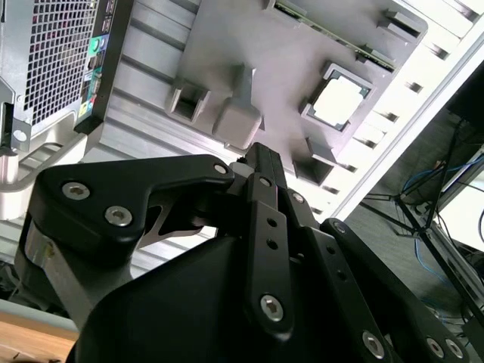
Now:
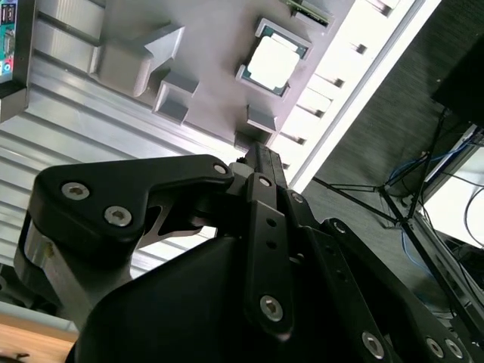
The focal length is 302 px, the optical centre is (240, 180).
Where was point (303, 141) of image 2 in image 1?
[354, 169]
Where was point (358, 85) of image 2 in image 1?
[410, 121]
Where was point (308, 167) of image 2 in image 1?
[357, 193]
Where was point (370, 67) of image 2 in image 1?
[423, 104]
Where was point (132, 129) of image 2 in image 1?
hidden
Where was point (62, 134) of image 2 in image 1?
hidden
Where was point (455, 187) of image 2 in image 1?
[470, 196]
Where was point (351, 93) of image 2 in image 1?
[403, 127]
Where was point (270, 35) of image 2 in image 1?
[337, 78]
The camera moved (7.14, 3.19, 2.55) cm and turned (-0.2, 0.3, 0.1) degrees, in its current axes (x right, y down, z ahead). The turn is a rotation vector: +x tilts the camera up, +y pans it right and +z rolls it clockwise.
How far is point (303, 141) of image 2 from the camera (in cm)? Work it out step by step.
Same point in image 1: (354, 169)
Lens distortion: small
Without the rotation = (354, 169) rotated by (0.2, -0.3, -0.1) degrees = (352, 168)
Shift in x = 352 − 303 = 49 px
Pixels from centre = 352 − 240 = 112 px
Depth = (focal length × move right − pixels from centre × move ahead) ÷ shift = (302 × 7.14 − 112 × 2.55) ÷ 49 = (2156.28 − 285.6) ÷ 49 = 1870.68 ÷ 49 = 38.2 cm
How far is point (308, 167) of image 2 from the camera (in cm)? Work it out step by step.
Same point in image 1: (357, 193)
Lens distortion: small
Without the rotation = (357, 193) rotated by (0.2, -0.3, -0.1) degrees = (355, 192)
Shift in x = 355 − 308 = 47 px
Pixels from centre = 355 − 240 = 115 px
Depth = (focal length × move right − pixels from centre × move ahead) ÷ shift = (302 × 7.14 − 115 × 2.55) ÷ 47 = (2156.28 − 293.25) ÷ 47 = 1863.03 ÷ 47 = 39.6 cm
